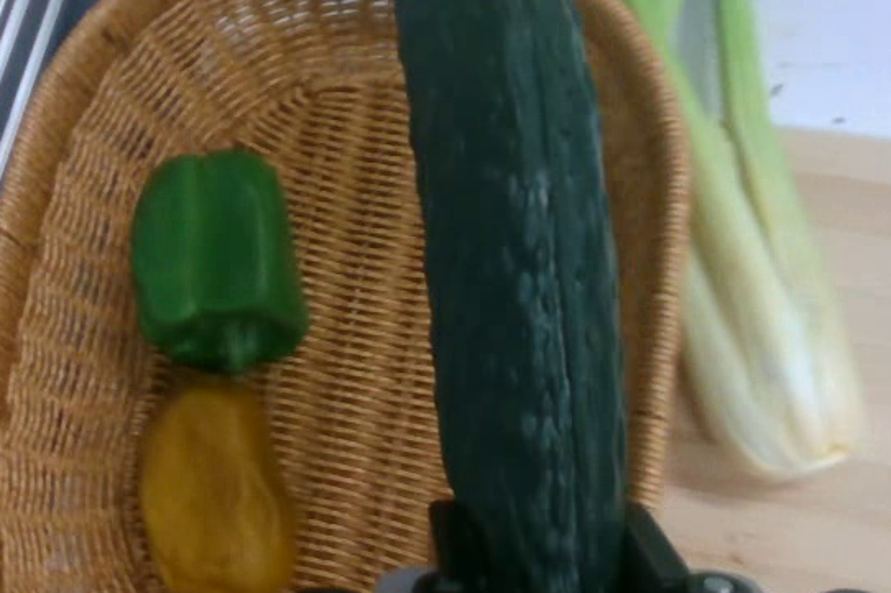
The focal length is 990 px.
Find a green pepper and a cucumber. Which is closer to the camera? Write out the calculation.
Green pepper: pixel (216, 270), depth ~ 38.9 cm
Cucumber: pixel (500, 89), depth ~ 15.0 cm
Compare the depths: 15.0 < 38.9
Closer to the camera: cucumber
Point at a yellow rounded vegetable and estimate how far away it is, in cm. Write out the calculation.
Pixel: (216, 501)
Edges: (145, 520), (279, 476)
Size in pixels = sqrt((279 - 145)**2 + (520 - 476)**2) = 141 px
Real size ~ 5.4 cm
Depth = focal length * real size / size in pixels = 990 * 5.4 / 141 = 37.9 cm
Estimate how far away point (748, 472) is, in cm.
38.1
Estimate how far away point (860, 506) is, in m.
0.40
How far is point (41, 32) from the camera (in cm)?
65.9
